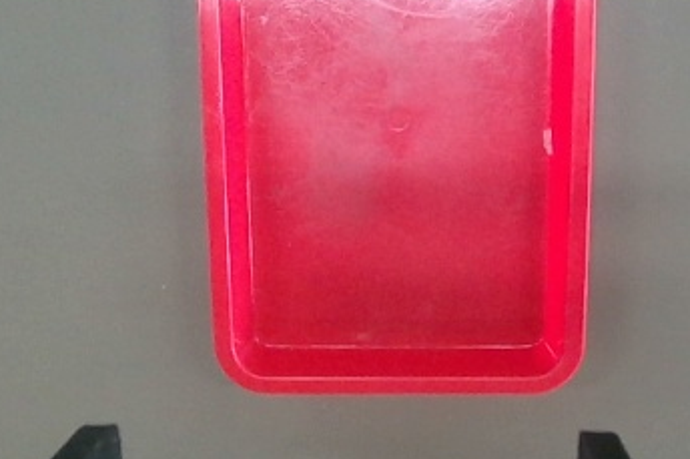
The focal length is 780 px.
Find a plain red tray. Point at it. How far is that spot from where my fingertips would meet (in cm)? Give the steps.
Where the fingertips would meet: pixel (357, 447), depth ≈ 16.4 cm
Plain red tray: pixel (400, 61), depth ≈ 55.4 cm
Ahead = object depth - fingertip depth = 55.4 - 16.4 = 39.0 cm
Right of the fingertips ≈ 0.5 cm
Down from the fingertips ≈ -13.4 cm
Total distance = sqrt(ahead^2 + right^2 + down^2) = sqrt(39.0^2 + 0.5^2 + (-13.4)^2) = 41.2 cm
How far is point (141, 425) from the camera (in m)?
0.600
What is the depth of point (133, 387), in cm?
59.6
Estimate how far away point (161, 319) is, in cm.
58.7
